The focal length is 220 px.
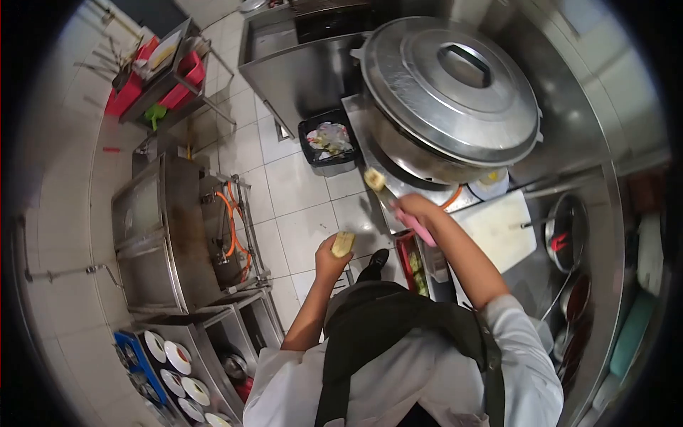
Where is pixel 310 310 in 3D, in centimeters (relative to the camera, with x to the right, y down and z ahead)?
(-7.0, 20.2, 43.3)

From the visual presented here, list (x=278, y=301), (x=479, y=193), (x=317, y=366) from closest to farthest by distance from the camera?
1. (x=317, y=366)
2. (x=479, y=193)
3. (x=278, y=301)

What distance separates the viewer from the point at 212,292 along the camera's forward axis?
76.6cm

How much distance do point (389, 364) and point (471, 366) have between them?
0.093 meters

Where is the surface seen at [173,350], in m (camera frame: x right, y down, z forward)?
(-0.687, 0.544, 0.554)

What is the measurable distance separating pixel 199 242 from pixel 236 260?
0.661 meters

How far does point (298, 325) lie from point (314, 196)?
1.081 meters

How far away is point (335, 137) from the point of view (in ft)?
3.686

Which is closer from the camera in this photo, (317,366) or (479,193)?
(317,366)

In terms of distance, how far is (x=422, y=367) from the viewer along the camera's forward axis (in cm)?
18.0

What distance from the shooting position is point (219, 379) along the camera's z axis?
58.9 centimetres

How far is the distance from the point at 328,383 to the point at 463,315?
189 mm

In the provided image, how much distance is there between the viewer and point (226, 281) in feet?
4.519

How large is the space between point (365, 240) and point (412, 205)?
35.86 inches

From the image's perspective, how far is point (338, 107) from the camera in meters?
1.061

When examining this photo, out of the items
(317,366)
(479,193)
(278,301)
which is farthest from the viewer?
(278,301)

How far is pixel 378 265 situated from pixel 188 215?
1.072 m

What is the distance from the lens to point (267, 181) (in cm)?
146.0

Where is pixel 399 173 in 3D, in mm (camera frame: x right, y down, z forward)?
(208, -158, 799)

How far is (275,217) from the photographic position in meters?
1.437

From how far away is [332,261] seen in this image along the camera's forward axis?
0.487 metres
